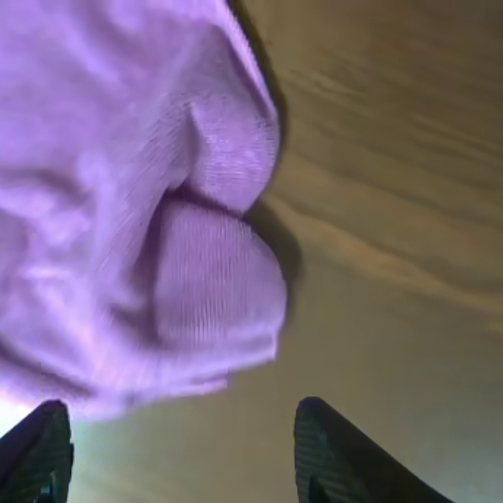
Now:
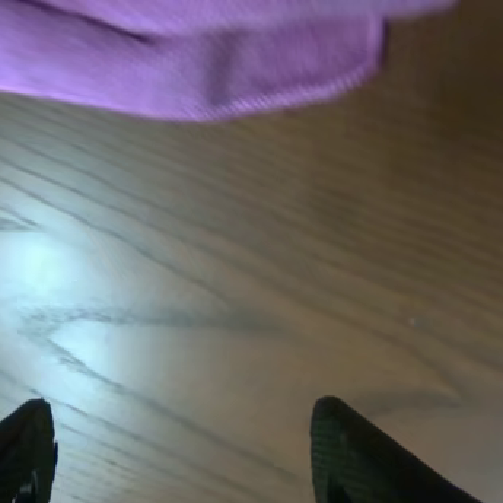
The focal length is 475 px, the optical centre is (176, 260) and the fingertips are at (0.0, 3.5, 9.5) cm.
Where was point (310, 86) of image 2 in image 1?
[197, 385]
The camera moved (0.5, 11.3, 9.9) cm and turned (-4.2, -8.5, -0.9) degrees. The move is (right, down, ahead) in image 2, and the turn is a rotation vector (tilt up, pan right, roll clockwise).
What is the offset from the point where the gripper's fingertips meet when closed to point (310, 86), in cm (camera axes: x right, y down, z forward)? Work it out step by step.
Same point in image 1: (197, 385)
Lens distortion: small
Corrected for the turn = (197, 385) rotated by (4.2, 8.5, 0.9) degrees = (266, 351)
Parallax in y = 351 − 86 = 265 px
Pixels from centre = 351 − 260 = 91 px
Depth = (focal length × move down − pixels from centre × move ahead) / parallax = (475 × 11.3 − 91 × 9.9) / 265 = (5367.5 − 900.9) / 265 = 4466.6 / 265 = 16.9 cm
Right of the camera = (x − centre x) × depth / focal length = (310 − 176) × 16.9 / 475 = 4.8 cm
Down from the camera = (y − centre y) × depth / focal length = (86 − 260) × 16.9 / 475 = -6.2 cm
Offset = (right, down, depth) − fingertips = (4.8, -6.2, 16.9) − (0.0, 3.5, 9.5) = (4.8, -9.7, 7.4) cm
Between the fingers? no
